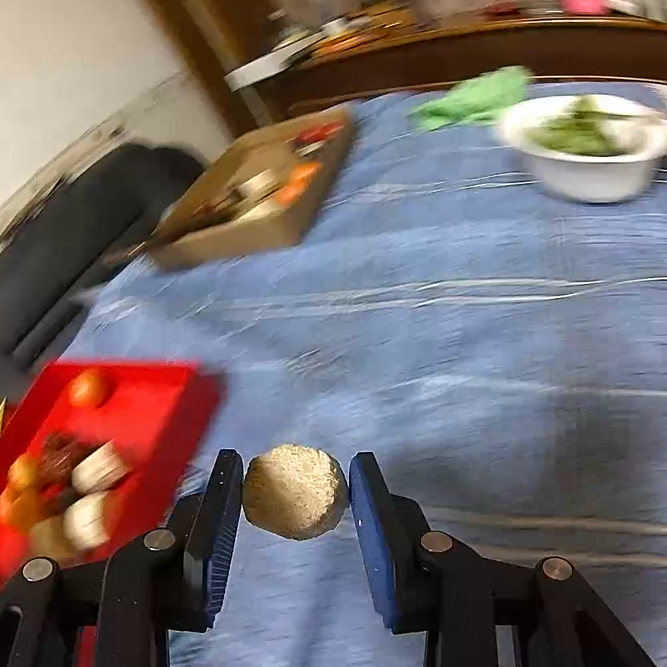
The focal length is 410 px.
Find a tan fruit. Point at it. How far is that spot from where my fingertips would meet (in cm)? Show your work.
Where the fingertips would meet: at (295, 468), depth ≈ 12.9 cm
Tan fruit: at (295, 498), depth ≈ 11.1 cm
Ahead = object depth - fingertip depth = 11.1 - 12.9 = -1.8 cm
Right of the fingertips ≈ 0.0 cm
Down from the fingertips ≈ 0.4 cm
Distance = √(ahead² + right² + down²) = √((-1.8)² + 0.0² + 0.4²) = 1.8 cm
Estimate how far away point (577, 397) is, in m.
0.164
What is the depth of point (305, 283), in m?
0.329
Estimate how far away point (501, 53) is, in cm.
51.9
